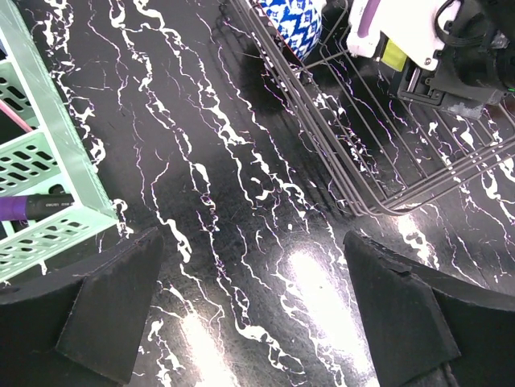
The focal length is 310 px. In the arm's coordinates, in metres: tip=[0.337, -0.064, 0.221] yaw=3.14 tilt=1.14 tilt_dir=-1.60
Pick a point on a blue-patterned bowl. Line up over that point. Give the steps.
Blue-patterned bowl: pixel (295, 18)
Going straight down, the gripper lands at: (243, 264)
Offset right in the image: about 0.046 m
Offset up in the image: about 0.239 m
Image right, in the arm's axes = (cos(yaw), sin(yaw)) = (cos(3.14), sin(3.14)) = (-1.000, 0.002)
Image up, in the arm's axes = (-sin(yaw), cos(yaw)) = (-0.002, -1.000)
Move = offset right * image right + offset up * image up = 0.046 * (-1.000, 0.002) + 0.239 * (-0.002, -1.000) = (-0.046, -0.239) m
New position = tip + move = (0.337, -0.064) + (-0.046, -0.239) = (0.291, -0.303) m
Length of the move = sqrt((-0.046)^2 + (-0.239)^2) = 0.243 m
Lined up to begin with (within 0.02 m)? 0.243 >= 0.02, so no
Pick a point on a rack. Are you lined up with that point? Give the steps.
Rack: pixel (394, 155)
Going straight down, the gripper lands at: (243, 264)
Offset right in the image: about 0.189 m
Offset up in the image: about 0.137 m
Image right, in the arm's axes = (cos(yaw), sin(yaw)) = (cos(3.14), sin(3.14)) = (-1.000, 0.002)
Image up, in the arm's axes = (-sin(yaw), cos(yaw)) = (-0.002, -1.000)
Move = offset right * image right + offset up * image up = 0.189 * (-1.000, 0.002) + 0.137 * (-0.002, -1.000) = (-0.189, -0.137) m
New position = tip + move = (0.337, -0.064) + (-0.189, -0.137) = (0.148, -0.201) m
Length of the move = sqrt((-0.189)^2 + (-0.137)^2) = 0.233 m
Lined up (within 0.02 m)? 0.233 >= 0.02, so no
